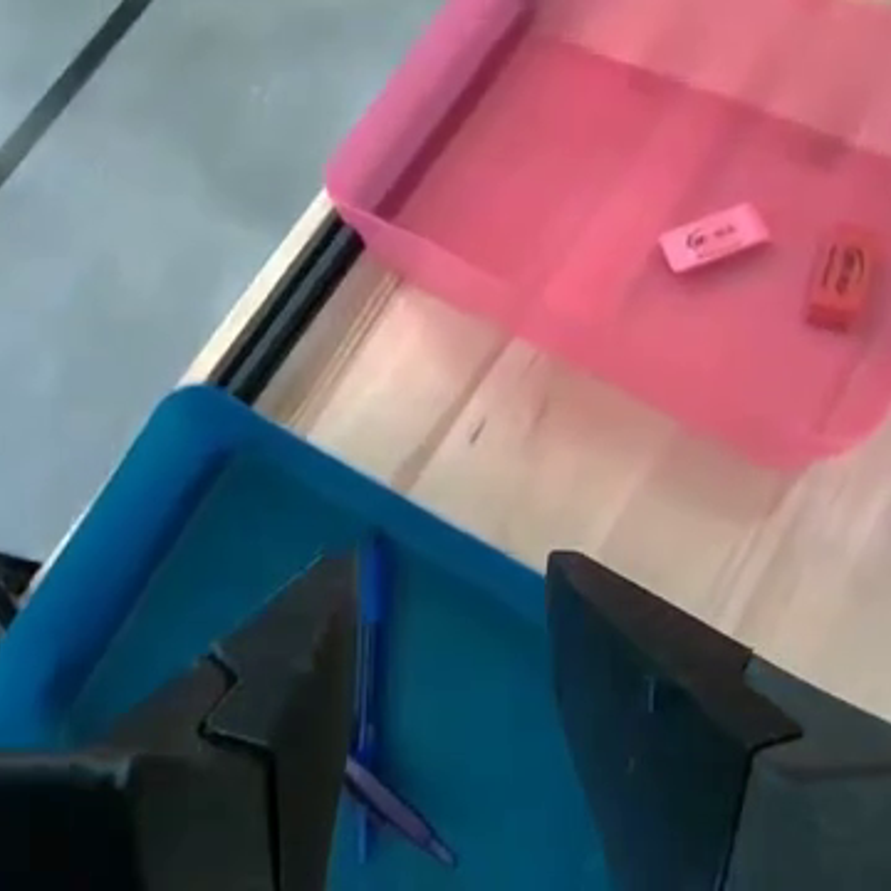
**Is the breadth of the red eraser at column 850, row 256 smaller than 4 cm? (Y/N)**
Y

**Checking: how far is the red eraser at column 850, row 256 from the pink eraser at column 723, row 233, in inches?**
Roughly 2.2 in.

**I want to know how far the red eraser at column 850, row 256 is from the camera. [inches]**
It's roughly 14.5 in from the lens.

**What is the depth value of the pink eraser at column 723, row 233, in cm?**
Depth: 38.4 cm.

